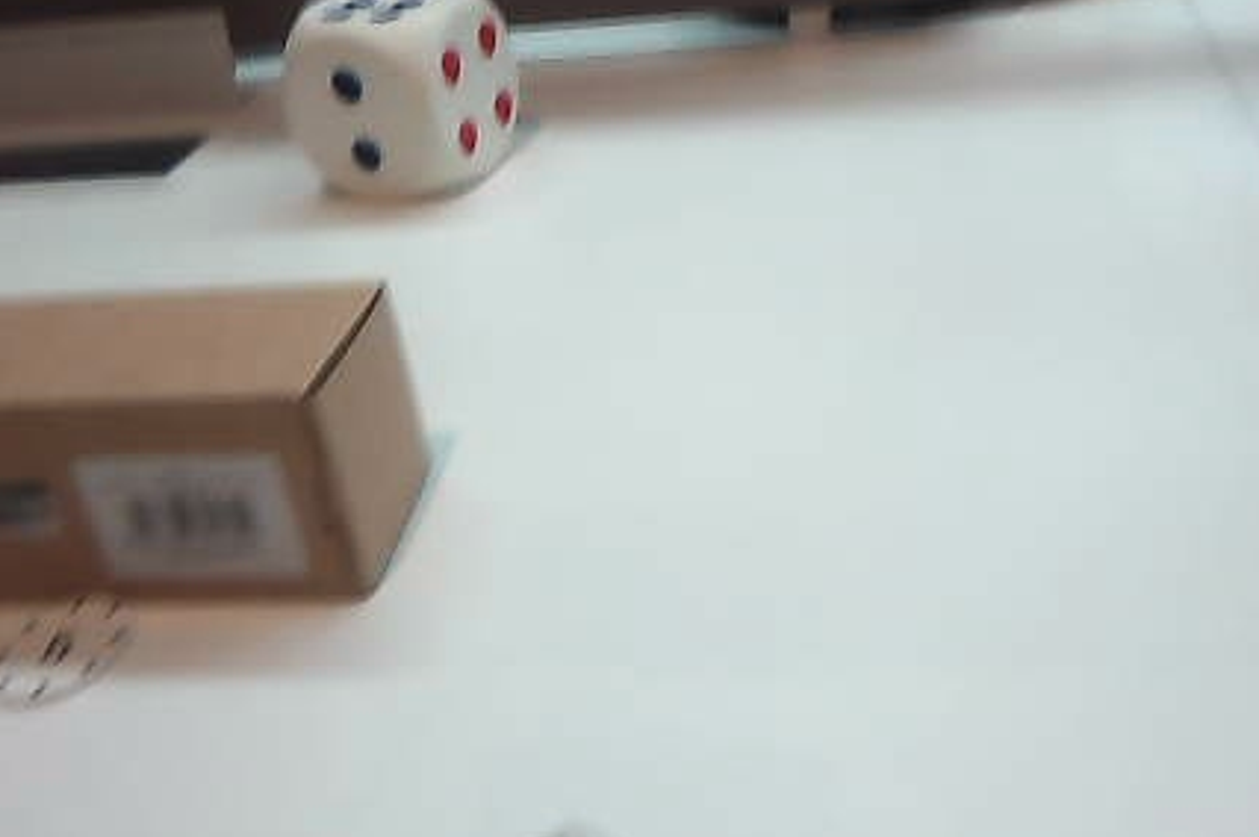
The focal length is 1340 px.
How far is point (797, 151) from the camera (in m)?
0.610
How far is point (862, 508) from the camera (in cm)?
38.5
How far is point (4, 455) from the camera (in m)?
0.367
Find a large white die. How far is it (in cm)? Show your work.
Pixel: (402, 98)
Edge pixels: (284, 96), (516, 73)
Span in the image = sqrt((516 - 284)**2 + (96 - 73)**2) = 233 px
Actual span ~ 10.6 cm
Distance = focal length * actual span / span in the image = 1340 * 10.6 / 233 = 61.0 cm
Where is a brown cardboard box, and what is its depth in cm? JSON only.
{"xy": [199, 440], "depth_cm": 35.6}
